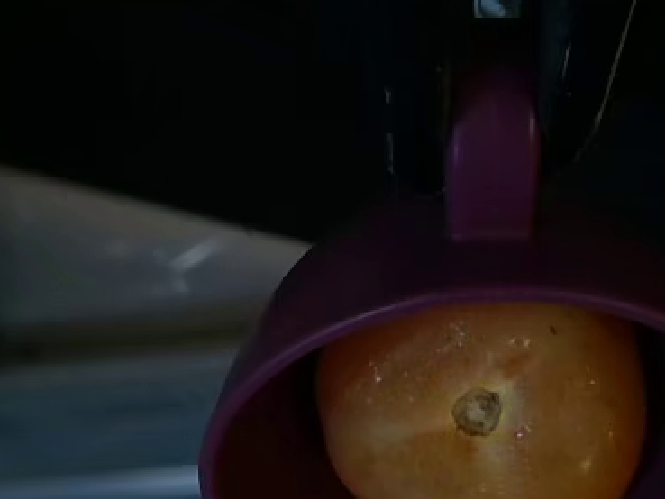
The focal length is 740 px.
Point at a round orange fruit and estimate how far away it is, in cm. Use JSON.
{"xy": [482, 415], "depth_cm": 12.9}
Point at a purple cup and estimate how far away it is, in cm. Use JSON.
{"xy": [494, 260], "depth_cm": 9.2}
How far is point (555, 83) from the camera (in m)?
0.076
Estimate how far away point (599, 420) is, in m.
0.133
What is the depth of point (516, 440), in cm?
13.1
